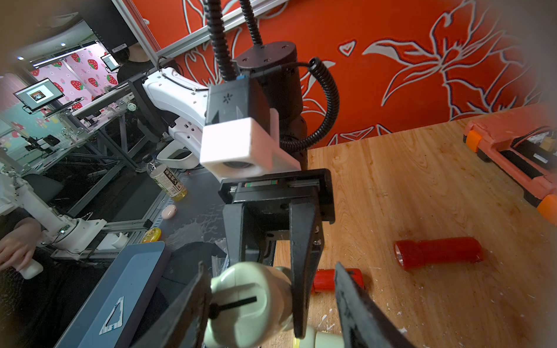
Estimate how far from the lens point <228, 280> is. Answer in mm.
Close to 90 mm.
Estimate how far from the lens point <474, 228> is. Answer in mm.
Close to 386 mm.
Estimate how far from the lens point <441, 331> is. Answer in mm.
Close to 309 mm.
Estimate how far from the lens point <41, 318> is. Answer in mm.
Close to 579 mm.
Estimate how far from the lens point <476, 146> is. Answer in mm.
Close to 469 mm.
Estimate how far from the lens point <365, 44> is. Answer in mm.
Close to 530 mm.
